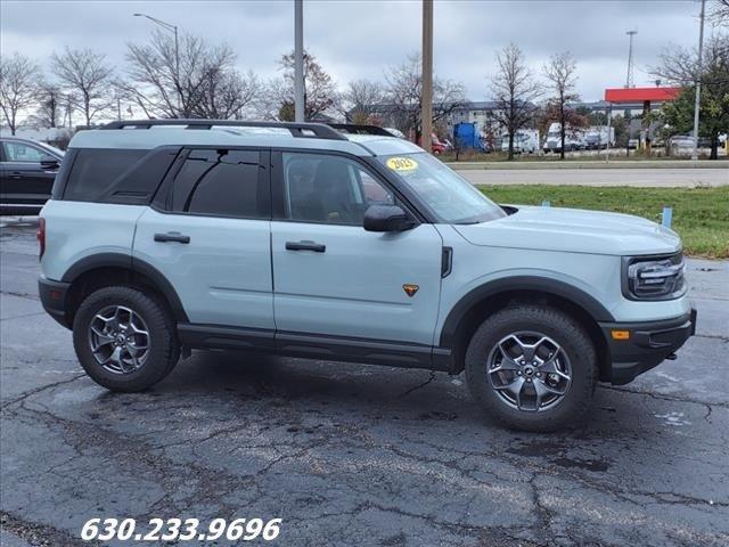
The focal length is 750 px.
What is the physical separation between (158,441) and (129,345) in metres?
1.11

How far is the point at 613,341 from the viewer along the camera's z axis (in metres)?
4.36

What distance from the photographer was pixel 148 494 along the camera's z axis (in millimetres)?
3930

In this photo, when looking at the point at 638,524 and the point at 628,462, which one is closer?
the point at 638,524

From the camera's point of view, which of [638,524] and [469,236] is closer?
[638,524]

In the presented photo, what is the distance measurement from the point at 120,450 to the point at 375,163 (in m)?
2.42

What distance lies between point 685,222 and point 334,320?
10.9 meters

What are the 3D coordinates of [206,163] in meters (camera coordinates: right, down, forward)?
(-1.13, -0.79, 5.37)

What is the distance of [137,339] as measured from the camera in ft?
18.1

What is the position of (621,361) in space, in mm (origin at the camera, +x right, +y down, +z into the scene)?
(1504, 517, 4383)

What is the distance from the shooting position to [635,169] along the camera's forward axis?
3222cm

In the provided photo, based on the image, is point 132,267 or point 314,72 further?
point 314,72

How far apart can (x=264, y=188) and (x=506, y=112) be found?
45.8 metres

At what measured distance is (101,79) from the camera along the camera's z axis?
51.0 metres

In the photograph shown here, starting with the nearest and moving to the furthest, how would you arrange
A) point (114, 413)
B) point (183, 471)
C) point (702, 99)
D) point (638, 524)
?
point (638, 524) → point (183, 471) → point (114, 413) → point (702, 99)

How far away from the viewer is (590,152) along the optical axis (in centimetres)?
5725

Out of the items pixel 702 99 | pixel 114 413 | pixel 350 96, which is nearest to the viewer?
pixel 114 413

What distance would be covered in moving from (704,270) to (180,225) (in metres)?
7.57

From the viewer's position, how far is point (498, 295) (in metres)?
4.66

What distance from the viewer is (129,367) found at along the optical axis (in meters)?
5.53

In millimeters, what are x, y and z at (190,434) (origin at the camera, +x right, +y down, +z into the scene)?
(-1106, 1026, 4766)

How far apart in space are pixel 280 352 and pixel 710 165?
105 feet

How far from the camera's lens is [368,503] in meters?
3.79
